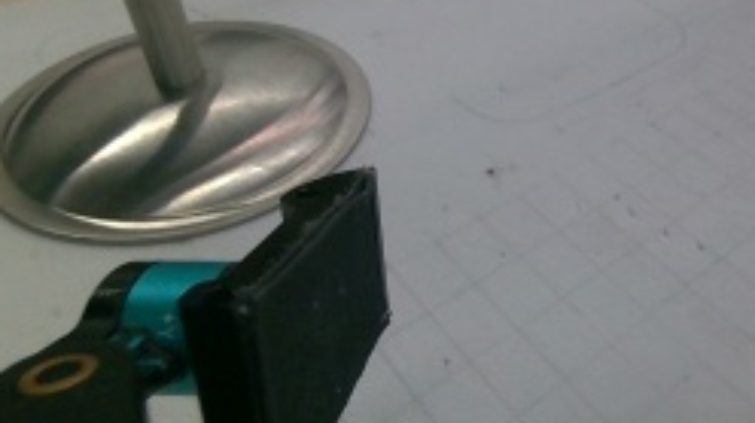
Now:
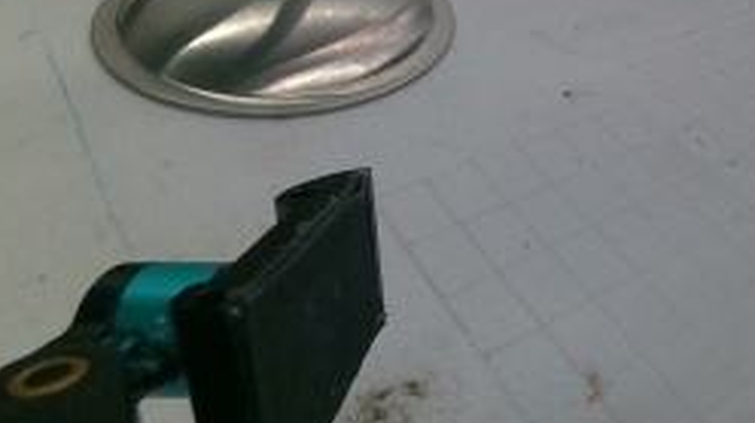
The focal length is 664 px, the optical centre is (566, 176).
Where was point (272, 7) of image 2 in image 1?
[171, 113]
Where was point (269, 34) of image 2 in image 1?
[169, 145]
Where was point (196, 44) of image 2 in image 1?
[89, 165]
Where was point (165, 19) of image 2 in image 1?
[55, 139]
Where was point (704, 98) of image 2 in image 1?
[636, 159]
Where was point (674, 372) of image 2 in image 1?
out of view
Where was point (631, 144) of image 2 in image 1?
[558, 224]
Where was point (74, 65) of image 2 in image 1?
out of view
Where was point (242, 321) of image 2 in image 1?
on the gripper
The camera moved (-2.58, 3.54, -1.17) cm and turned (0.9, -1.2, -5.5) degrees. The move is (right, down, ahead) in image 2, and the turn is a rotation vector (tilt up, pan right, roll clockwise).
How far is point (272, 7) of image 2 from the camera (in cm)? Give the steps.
In image 1: (171, 113)
Lens distortion: small
Corrected for the turn = (171, 113) rotated by (-0.9, 1.2, 5.5) degrees = (197, 88)
Shift in y = 88 - 7 = 81 px
Pixels from centre = 88 - 176 = -88 px
Depth = (focal length * move down - pixels from centre * move ahead) / shift = (664 * 3.54 - (-88) * (-1.17)) / 81 = (2350.56 - 102.96) / 81 = 2247.6 / 81 = 27.7 cm
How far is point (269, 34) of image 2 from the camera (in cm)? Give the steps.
In image 1: (169, 145)
Lens distortion: small
Corrected for the turn = (169, 145) rotated by (-0.9, 1.2, 5.5) degrees = (192, 119)
Shift in y = 119 - 34 = 85 px
Pixels from centre = 119 - 176 = -57 px
Depth = (focal length * move down - pixels from centre * move ahead) / shift = (664 * 3.54 - (-57) * (-1.17)) / 85 = (2350.56 - 66.69) / 85 = 2283.87 / 85 = 26.9 cm
